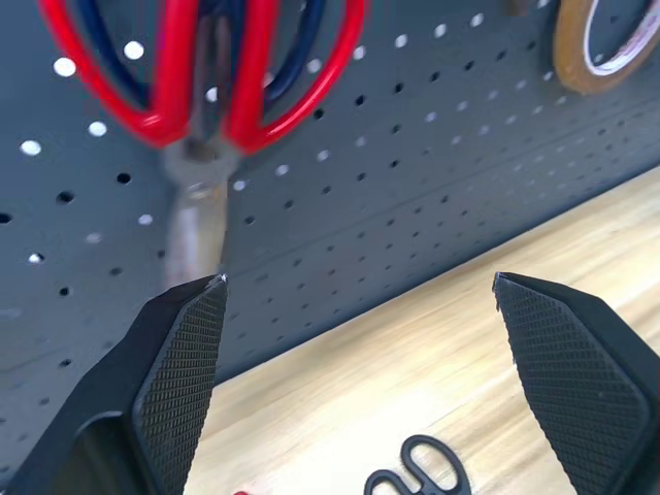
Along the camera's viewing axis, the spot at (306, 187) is 21.8 cm out.
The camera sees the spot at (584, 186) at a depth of 38.1 cm.
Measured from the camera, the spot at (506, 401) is 27.2 cm away.
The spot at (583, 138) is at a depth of 32.5 cm.
